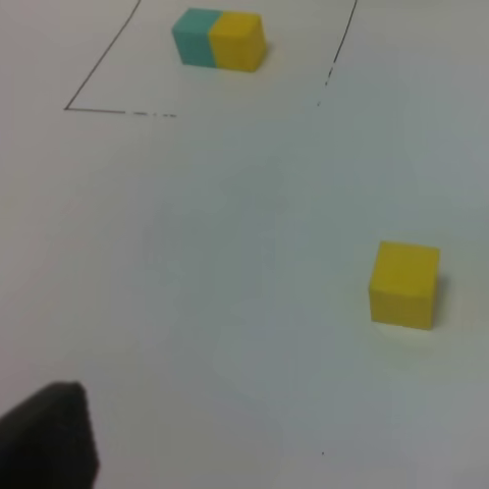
In image pixels, stepping by dx = x of the yellow block at [405, 270] minus x of the teal block at [193, 25] moves you which way, right or left?
right
If the camera moved only as far as the yellow block at [405, 270] is away, would it still fall short of the teal block at [193, 25]?
yes
If I crop a thin strip at a time from the right side, which of the teal block at [193, 25] or the yellow block at [405, 270] stays in the picture longer?
the teal block
